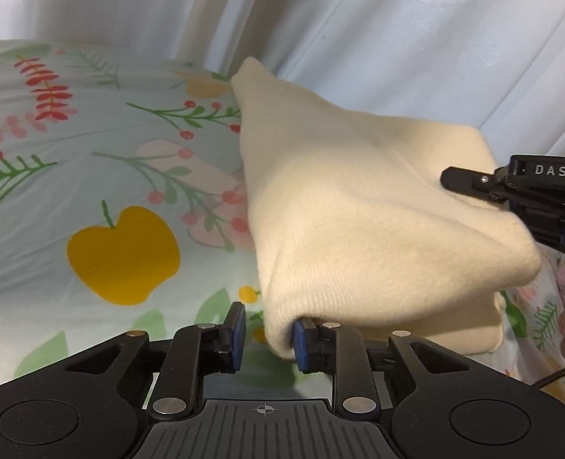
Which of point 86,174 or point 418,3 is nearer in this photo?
point 86,174

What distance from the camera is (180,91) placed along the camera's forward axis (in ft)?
0.95

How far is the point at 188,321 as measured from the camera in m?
0.15

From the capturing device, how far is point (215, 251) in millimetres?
185

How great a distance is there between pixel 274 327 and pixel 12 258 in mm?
142

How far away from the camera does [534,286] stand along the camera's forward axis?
1.175 feet

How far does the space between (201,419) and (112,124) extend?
23.9 centimetres

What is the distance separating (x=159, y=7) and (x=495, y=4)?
44.0 cm

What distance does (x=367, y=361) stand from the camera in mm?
79

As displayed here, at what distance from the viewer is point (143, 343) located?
8.5 centimetres

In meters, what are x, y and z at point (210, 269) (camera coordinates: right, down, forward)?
(-0.040, 0.022, 0.176)

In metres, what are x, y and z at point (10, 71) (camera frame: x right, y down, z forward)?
(-0.265, -0.160, 0.204)

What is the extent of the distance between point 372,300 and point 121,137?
8.22 inches

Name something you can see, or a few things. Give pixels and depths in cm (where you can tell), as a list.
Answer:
- floral cloth (48, 191): 16.1 cm
- cream knit garment (358, 226)

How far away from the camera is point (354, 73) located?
392 mm

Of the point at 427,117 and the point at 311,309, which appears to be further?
the point at 427,117

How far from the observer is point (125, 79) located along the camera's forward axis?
0.27 meters

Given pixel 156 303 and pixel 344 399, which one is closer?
pixel 344 399
